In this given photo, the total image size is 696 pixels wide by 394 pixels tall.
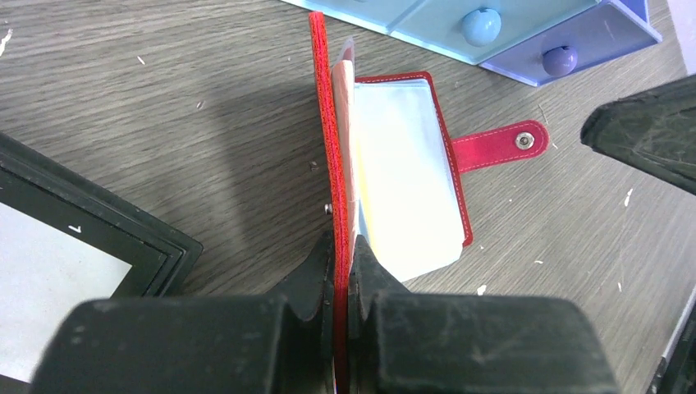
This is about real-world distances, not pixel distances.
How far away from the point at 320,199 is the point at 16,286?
106 millimetres

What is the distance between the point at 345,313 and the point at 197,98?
10.5 cm

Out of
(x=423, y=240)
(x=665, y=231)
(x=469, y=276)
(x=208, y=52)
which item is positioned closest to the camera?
(x=208, y=52)

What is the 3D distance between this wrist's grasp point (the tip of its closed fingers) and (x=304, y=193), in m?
0.03

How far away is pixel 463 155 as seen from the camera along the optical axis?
202 millimetres

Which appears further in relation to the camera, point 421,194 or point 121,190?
point 421,194

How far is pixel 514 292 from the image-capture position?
0.759ft

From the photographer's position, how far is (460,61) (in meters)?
0.23

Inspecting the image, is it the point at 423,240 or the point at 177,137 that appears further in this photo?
the point at 423,240

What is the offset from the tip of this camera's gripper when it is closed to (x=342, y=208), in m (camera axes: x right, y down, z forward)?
(0.002, -0.016, -0.058)

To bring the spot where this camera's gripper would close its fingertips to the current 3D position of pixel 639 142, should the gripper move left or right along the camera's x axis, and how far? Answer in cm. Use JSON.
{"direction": "right", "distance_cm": 9.3}

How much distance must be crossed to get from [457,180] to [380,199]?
0.06 metres

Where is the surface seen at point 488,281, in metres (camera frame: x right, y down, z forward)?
(0.087, 0.052, 0.219)

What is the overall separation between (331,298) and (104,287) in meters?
0.07

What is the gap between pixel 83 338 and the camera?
0.03 m

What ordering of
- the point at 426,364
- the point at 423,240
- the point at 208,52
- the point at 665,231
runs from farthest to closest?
1. the point at 665,231
2. the point at 423,240
3. the point at 208,52
4. the point at 426,364

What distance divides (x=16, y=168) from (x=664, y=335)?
491mm

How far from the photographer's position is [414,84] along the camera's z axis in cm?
18.9

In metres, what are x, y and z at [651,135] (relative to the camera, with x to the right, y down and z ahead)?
(0.091, -0.019, 0.106)

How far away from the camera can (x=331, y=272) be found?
103 mm

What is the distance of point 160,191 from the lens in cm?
13.0

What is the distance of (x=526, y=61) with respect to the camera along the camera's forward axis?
23.4 centimetres

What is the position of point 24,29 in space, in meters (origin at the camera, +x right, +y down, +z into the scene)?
(-0.106, -0.055, 0.115)

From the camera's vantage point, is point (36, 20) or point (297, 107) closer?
point (36, 20)

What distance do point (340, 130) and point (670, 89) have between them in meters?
0.10

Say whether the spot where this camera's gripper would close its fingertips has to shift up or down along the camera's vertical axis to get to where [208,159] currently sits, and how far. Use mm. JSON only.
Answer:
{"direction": "up", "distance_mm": 34}

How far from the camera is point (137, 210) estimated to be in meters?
0.11
